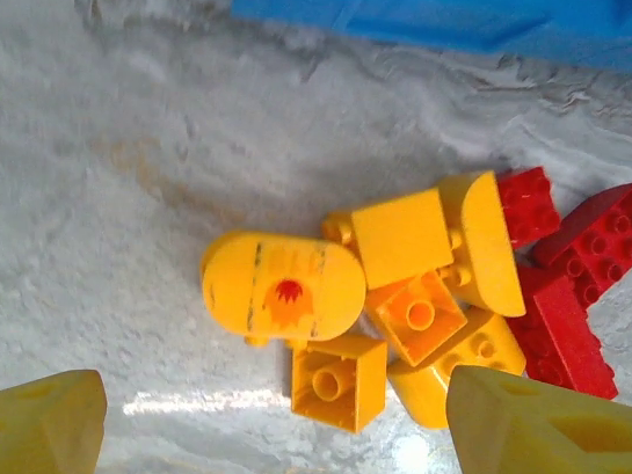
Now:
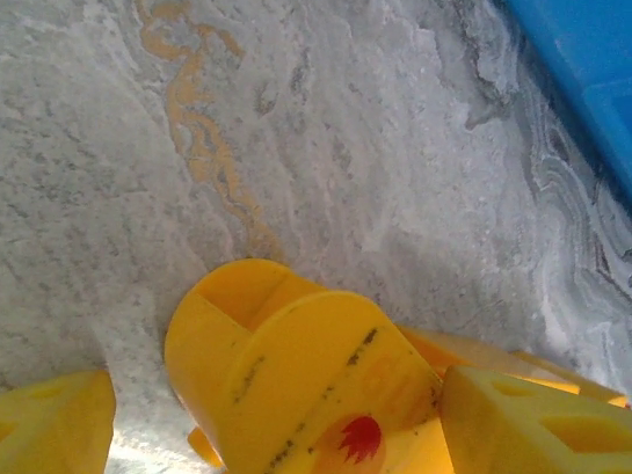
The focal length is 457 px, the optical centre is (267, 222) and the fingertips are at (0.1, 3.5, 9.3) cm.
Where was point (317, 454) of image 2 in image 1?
[268, 307]
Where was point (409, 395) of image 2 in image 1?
[303, 258]
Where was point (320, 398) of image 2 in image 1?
[252, 285]
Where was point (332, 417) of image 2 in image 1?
[264, 289]
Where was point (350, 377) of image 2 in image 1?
[261, 269]
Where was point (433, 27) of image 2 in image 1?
[245, 50]
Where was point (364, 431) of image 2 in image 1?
[287, 286]
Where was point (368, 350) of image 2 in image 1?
[262, 253]
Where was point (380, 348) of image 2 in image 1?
[268, 248]
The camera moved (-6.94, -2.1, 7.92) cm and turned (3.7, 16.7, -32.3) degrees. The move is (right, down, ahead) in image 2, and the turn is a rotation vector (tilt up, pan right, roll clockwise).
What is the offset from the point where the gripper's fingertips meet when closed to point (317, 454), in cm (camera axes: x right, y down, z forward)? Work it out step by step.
Same point in image 1: (268, 307)
Lens distortion: small
With the camera's turn undone = (268, 307) rotated by (-3.7, -16.7, 32.3) degrees = (79, 290)
Shift in x = 79 - 317 = -238 px
Pixels from centre = 79 - 267 = -188 px
Depth = (focal length × move right - pixels from centre × move ahead) / shift = (457 × (-6.94) - (-188) × 7.92) / (-238) = (-3171.58 - (-1488.96)) / (-238) = -1682.62 / (-238) = 7.1 cm
Right of the camera = (x - centre x) × depth / focal length = (317 - 267) × 7.1 / 457 = 0.8 cm
Down from the camera = (y - centre y) × depth / focal length = (454 - 222) × 7.1 / 457 = 3.6 cm
Offset = (right, down, depth) - fingertips = (0.8, 3.6, 7.1) - (0.1, 3.5, 9.3) = (0.7, 0.1, -2.2) cm
Between the fingers? yes
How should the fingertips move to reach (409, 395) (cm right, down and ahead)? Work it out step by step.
Same point in image 1: (303, 258)
Lens distortion: small
With the camera's turn undone = (303, 258) rotated by (-3.7, -16.7, 32.3) degrees = (141, 264)
Shift in x = 141 - 409 = -268 px
Pixels from centre = 141 - 267 = -126 px
Depth = (focal length × move right - pixels from centre × move ahead) / shift = (457 × (-6.94) - (-126) × 7.92) / (-268) = (-3171.58 - (-997.92)) / (-268) = -2173.66 / (-268) = 8.1 cm
Right of the camera = (x - centre x) × depth / focal length = (409 - 267) × 8.1 / 457 = 2.5 cm
Down from the camera = (y - centre y) × depth / focal length = (395 - 222) × 8.1 / 457 = 3.1 cm
Offset = (right, down, depth) - fingertips = (2.5, 3.1, 8.1) - (0.1, 3.5, 9.3) = (2.4, -0.4, -1.2) cm
Between the fingers? maybe
